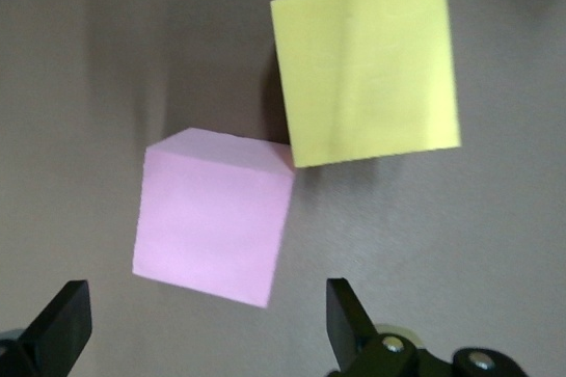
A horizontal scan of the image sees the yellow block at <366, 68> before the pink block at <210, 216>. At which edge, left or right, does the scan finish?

left

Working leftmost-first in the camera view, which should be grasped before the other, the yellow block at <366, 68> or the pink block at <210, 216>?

the pink block

